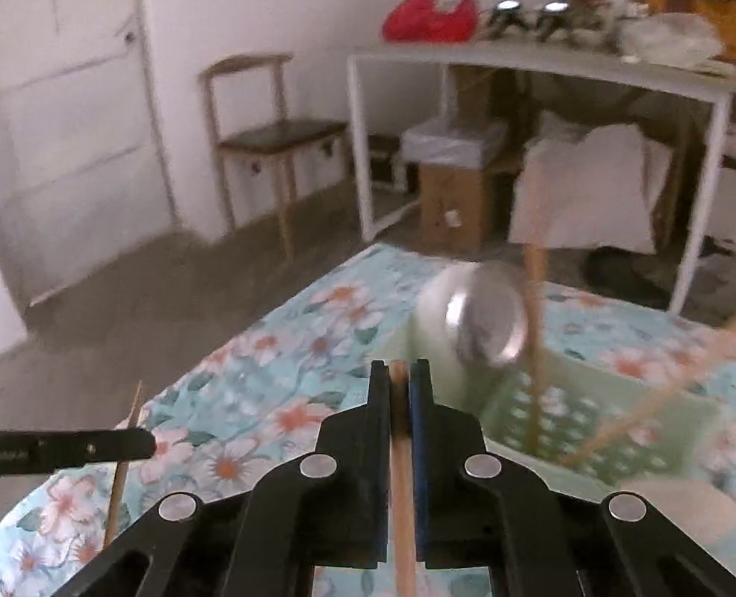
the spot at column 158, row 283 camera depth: 1514 millimeters
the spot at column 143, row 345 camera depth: 1240 millimeters
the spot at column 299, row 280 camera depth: 1472 millimeters
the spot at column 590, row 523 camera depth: 70 millimeters
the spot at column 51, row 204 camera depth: 1421 millimeters
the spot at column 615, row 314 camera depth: 402 millimeters
